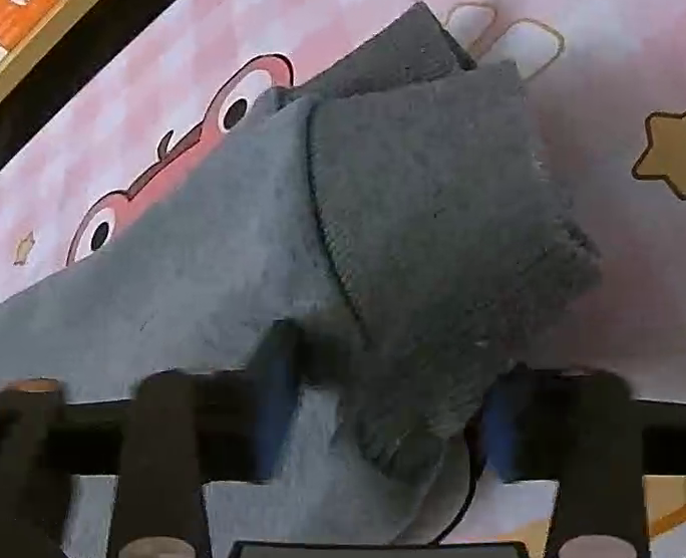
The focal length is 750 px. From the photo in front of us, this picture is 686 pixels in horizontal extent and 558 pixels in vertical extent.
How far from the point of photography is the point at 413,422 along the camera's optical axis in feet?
0.439

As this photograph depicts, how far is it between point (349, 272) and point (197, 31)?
9.37 inches

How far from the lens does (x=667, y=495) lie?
12.6cm

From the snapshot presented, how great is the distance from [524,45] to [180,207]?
10.7 cm

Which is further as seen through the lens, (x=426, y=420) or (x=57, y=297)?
(x=57, y=297)

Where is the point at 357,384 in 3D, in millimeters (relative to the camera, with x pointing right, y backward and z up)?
(3, -142, -20)

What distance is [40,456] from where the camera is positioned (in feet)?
0.252

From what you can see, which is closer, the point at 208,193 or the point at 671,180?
the point at 671,180

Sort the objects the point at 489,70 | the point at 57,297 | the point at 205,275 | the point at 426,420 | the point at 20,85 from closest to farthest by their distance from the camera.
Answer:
1. the point at 426,420
2. the point at 489,70
3. the point at 205,275
4. the point at 57,297
5. the point at 20,85

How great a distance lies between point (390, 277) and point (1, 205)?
35.7cm

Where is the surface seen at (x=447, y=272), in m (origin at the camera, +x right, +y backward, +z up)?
(0.019, -0.134, 0.001)

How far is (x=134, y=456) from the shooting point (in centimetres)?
7.7

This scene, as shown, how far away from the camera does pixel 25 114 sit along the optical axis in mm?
491

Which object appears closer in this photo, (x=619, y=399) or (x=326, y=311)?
(x=619, y=399)

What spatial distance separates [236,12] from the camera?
12.82 inches

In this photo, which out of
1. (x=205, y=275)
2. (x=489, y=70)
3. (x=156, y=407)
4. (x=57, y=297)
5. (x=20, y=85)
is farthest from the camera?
(x=20, y=85)

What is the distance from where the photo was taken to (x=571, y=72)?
7.32 inches

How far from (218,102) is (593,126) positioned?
171 mm

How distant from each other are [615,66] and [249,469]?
0.139 metres

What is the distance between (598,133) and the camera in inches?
6.81

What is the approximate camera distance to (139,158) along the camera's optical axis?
0.325 metres

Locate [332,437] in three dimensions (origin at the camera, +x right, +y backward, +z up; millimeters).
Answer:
(-2, -142, -31)
